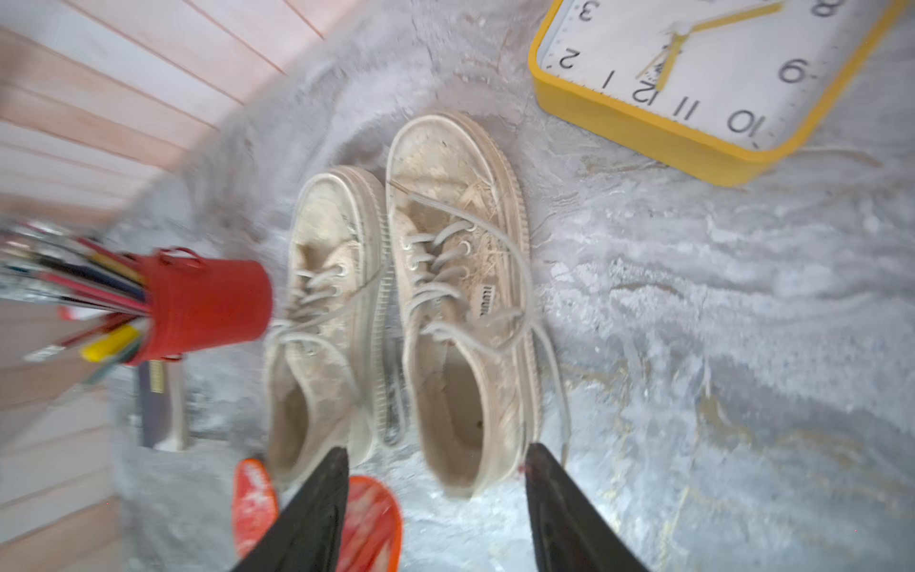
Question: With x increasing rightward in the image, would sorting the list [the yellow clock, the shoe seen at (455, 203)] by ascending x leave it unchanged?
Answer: No.

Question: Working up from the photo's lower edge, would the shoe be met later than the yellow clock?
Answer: No.

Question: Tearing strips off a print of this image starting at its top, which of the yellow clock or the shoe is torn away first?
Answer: The yellow clock.

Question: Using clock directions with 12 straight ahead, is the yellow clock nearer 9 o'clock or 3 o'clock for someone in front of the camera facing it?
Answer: 9 o'clock.

